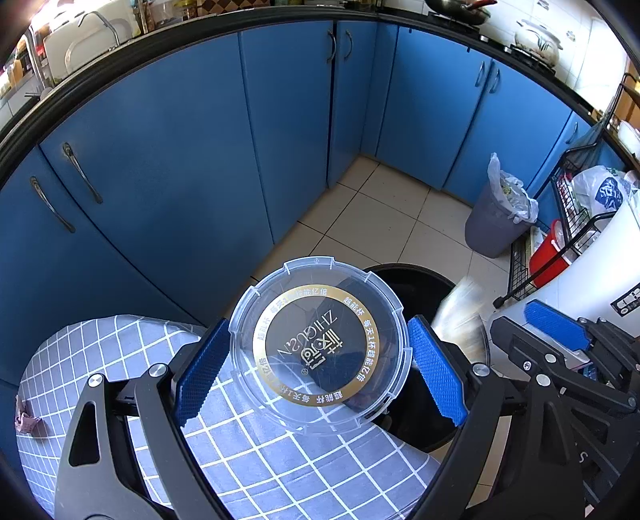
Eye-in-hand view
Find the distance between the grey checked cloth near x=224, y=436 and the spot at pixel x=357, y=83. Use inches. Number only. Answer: 40.4
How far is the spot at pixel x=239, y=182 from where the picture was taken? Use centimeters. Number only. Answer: 54.5
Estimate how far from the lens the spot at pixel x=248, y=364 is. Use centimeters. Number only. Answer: 9.8
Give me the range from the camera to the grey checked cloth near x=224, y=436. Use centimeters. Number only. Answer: 12.7
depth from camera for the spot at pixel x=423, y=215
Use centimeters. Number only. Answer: 104.5
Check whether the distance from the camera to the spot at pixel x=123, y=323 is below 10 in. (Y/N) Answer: Y
